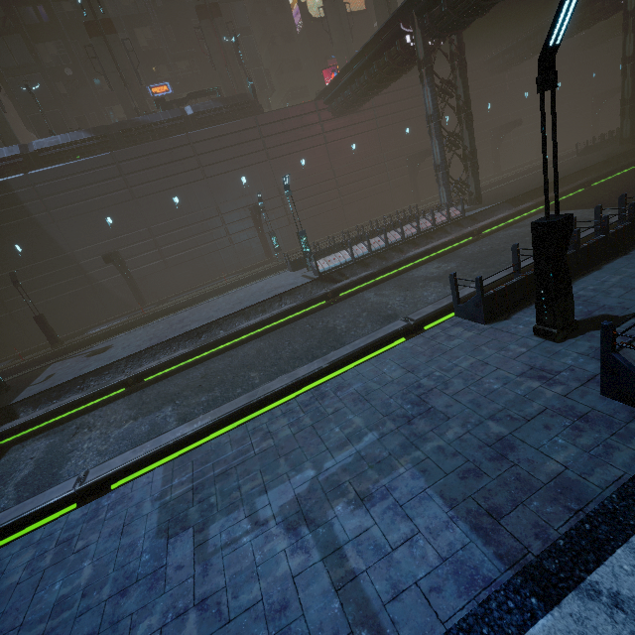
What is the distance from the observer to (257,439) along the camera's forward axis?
6.68m

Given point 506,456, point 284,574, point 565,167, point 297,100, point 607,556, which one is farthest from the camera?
point 297,100

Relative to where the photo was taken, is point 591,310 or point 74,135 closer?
point 591,310

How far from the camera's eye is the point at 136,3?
31.8 metres

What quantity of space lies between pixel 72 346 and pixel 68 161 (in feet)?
47.8

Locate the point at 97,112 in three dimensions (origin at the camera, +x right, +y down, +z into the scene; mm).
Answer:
(-22561, -21033, 32594)

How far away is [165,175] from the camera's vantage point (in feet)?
86.8

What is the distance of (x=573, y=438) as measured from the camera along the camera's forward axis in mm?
4562

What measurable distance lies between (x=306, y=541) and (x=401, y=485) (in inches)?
61.2

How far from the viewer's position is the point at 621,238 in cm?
931

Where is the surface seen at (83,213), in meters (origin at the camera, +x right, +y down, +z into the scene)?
(-18.49, -8.20, 25.12)

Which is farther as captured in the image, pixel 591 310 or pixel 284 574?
pixel 591 310

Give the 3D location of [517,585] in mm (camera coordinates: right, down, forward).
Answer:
(2066, 2774, 3281)

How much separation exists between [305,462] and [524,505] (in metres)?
3.30

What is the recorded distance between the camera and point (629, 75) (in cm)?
2573

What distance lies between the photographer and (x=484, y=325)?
800 centimetres

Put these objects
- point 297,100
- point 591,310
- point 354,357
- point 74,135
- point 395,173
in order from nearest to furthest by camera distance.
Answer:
point 591,310
point 354,357
point 74,135
point 395,173
point 297,100

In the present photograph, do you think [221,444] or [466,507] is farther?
[221,444]

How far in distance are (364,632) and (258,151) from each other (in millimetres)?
31843

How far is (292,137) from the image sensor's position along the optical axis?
29422mm

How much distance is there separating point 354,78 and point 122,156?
19266mm

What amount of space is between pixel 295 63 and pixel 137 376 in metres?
44.2

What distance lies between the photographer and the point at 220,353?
14812mm
